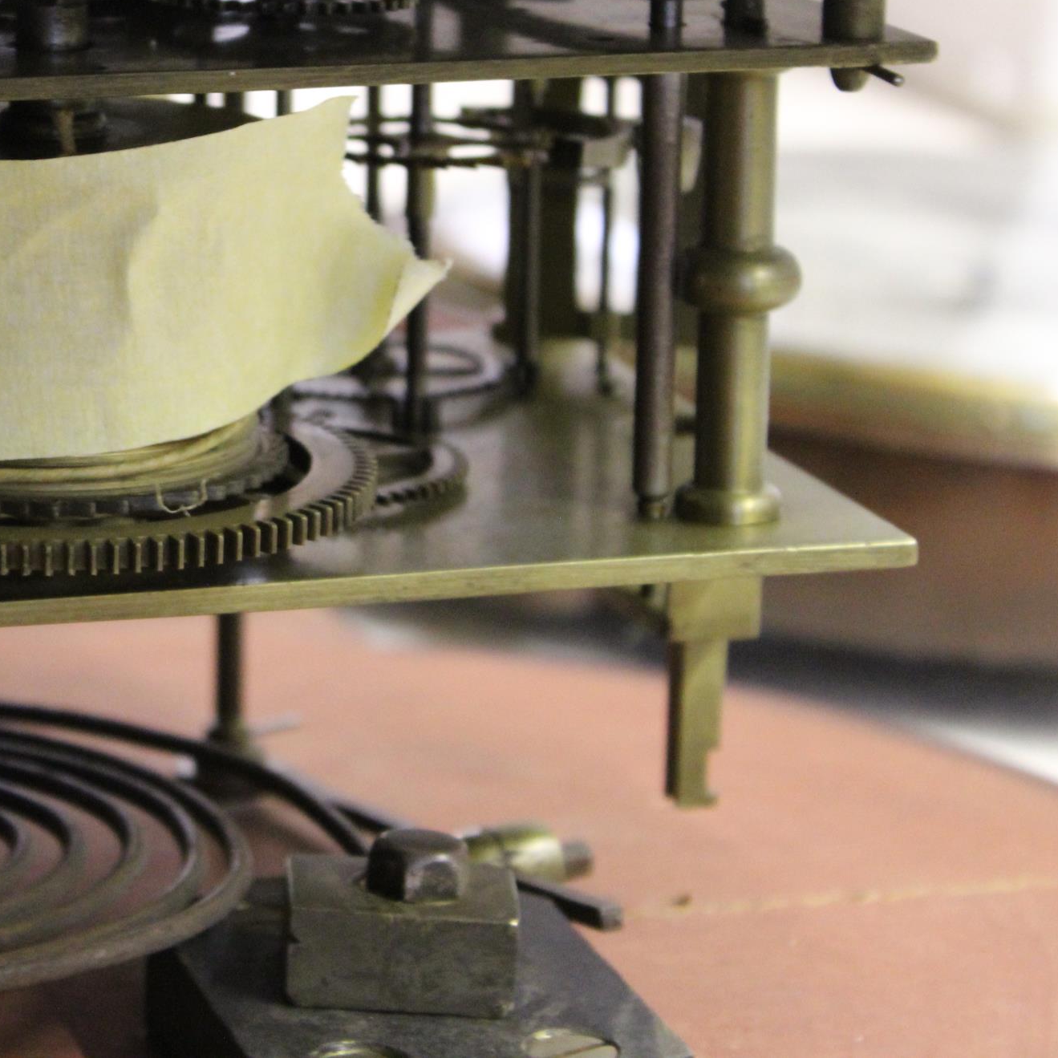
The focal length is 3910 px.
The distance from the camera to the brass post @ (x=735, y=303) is 489 mm.
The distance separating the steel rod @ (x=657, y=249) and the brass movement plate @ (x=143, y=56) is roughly 76 mm.
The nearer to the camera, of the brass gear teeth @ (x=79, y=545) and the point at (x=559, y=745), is the brass gear teeth @ (x=79, y=545).
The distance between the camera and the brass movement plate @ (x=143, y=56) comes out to 468 mm.
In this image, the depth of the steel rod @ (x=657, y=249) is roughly 500 mm.
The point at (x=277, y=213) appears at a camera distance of 472 mm.
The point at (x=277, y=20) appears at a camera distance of 493 mm.
